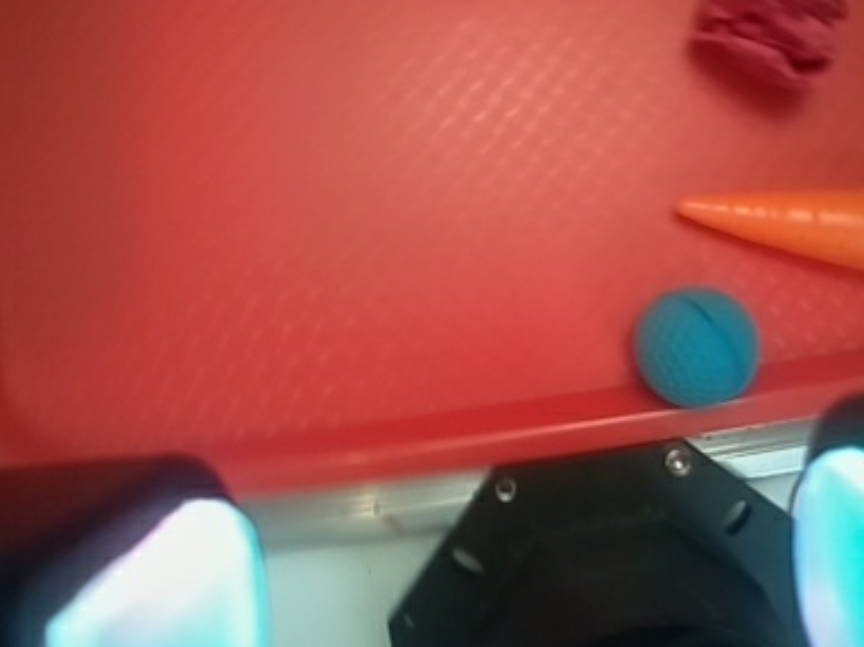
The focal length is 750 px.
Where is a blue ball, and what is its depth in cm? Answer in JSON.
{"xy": [697, 342], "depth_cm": 23.2}
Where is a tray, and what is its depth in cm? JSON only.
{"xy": [320, 116], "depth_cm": 26.5}
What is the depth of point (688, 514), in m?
0.248
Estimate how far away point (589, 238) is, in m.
0.266
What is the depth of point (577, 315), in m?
0.265
